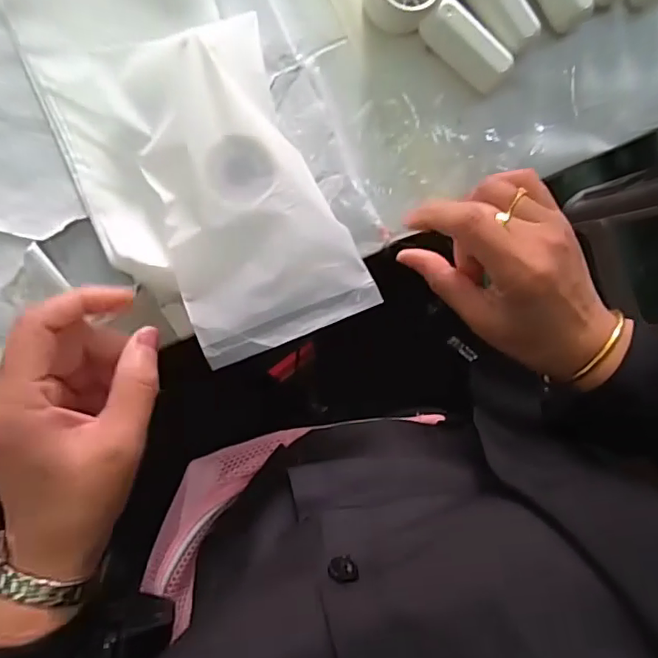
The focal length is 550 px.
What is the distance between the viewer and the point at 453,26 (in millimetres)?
347

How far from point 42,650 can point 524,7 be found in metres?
0.46

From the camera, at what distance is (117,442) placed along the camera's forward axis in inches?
11.13

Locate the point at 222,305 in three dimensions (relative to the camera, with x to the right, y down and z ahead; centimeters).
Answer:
(-6.1, -1.3, 32.6)

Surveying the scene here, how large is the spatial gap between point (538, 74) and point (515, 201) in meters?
0.12

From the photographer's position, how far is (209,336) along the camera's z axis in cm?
32.7

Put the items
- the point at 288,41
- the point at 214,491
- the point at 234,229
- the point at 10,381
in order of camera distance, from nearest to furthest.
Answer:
the point at 10,381 < the point at 234,229 < the point at 288,41 < the point at 214,491

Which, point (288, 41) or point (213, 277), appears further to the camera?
point (288, 41)

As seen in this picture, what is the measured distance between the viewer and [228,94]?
0.33 metres

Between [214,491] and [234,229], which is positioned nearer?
[234,229]

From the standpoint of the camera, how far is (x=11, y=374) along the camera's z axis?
27.0 centimetres

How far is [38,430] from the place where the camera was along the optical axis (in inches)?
10.63

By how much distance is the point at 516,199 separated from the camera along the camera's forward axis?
0.32m

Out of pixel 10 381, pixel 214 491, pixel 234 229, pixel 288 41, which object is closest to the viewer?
pixel 10 381

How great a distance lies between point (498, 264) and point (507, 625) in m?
0.18

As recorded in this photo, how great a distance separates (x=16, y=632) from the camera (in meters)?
0.28

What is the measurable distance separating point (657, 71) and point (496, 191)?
185mm

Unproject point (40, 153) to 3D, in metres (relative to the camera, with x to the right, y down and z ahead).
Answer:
(-0.174, -0.106, 0.349)

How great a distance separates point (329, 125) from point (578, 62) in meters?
0.19

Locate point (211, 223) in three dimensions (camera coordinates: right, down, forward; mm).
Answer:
(-67, -61, 322)

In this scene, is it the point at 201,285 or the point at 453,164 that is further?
the point at 453,164

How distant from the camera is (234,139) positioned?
32.9 cm

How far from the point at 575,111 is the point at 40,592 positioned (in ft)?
1.45
